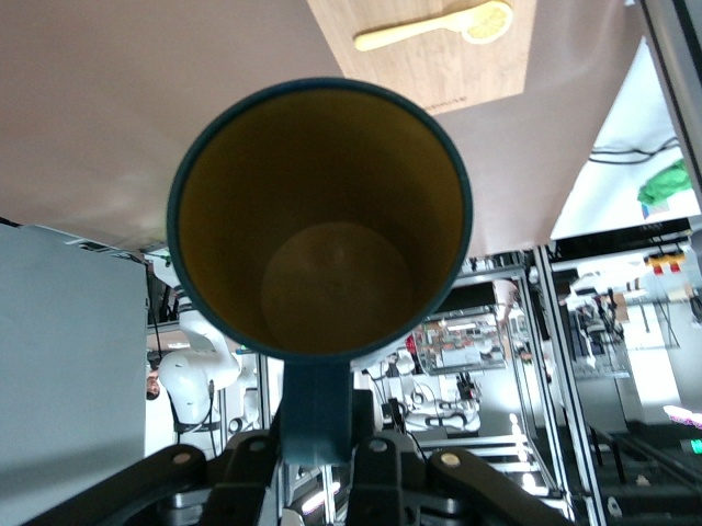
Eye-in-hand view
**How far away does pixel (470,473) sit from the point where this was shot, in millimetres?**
104 mm

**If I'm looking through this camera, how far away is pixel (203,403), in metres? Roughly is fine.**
1.06 m

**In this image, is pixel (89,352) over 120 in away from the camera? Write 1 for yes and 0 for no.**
0

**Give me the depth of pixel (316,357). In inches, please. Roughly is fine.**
4 in

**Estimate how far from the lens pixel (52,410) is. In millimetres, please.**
1494 mm

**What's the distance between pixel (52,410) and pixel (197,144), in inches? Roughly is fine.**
71 in

